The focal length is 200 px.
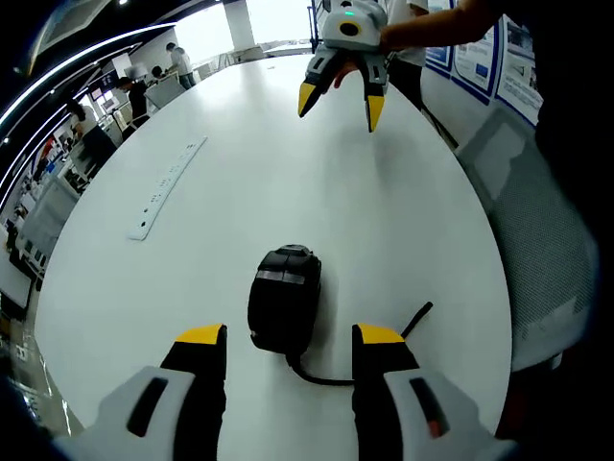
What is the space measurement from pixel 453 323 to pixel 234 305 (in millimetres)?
250

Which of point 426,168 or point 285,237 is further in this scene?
point 426,168

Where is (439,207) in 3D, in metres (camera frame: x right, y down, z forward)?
(0.214, -0.042, 0.250)

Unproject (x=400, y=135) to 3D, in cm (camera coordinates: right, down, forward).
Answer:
(22.2, -21.7, 36.0)

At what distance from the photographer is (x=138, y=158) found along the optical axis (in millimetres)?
462

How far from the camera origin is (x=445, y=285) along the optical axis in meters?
0.189

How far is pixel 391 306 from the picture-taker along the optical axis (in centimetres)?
18.8

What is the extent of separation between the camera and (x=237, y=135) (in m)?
0.410

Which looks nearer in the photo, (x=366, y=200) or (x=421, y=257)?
(x=421, y=257)

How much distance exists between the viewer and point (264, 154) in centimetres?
35.1

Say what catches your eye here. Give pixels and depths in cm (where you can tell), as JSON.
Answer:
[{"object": "tape measure", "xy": [285, 299], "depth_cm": 12.5}, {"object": "grey mesh chair", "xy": [537, 231]}]

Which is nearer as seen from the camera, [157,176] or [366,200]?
[366,200]

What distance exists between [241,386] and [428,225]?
0.979 feet

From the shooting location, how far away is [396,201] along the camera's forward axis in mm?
263

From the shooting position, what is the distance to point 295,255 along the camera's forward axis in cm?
15.0

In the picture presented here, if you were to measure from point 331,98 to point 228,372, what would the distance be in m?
0.668

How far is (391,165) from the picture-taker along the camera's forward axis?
12.03 inches

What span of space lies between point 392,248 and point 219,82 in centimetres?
132.8
